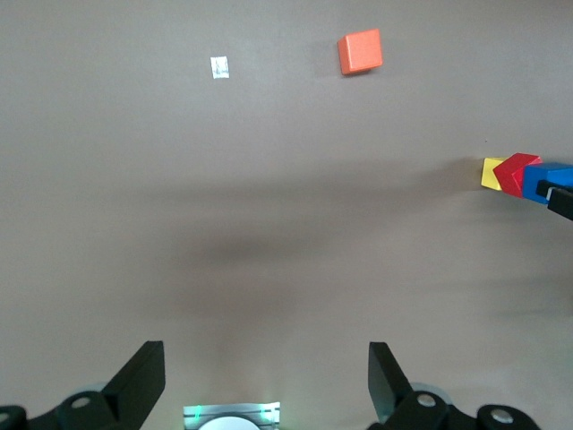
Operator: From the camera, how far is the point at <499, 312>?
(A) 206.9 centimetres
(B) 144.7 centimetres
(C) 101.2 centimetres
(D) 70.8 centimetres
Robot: D
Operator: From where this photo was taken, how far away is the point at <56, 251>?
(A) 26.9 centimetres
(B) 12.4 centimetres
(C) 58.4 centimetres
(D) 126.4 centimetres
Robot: C
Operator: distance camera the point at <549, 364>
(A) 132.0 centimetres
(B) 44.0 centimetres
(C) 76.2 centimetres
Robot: C
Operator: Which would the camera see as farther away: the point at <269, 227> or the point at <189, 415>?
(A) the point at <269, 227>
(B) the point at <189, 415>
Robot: B
